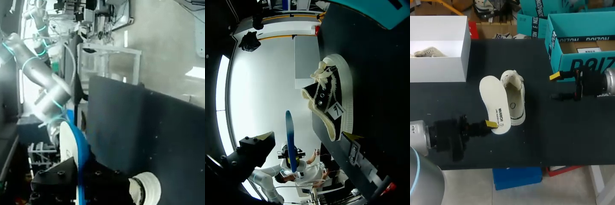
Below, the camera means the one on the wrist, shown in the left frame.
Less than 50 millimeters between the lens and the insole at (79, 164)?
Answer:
No
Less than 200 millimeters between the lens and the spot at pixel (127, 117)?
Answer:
No
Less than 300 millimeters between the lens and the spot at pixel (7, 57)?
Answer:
No
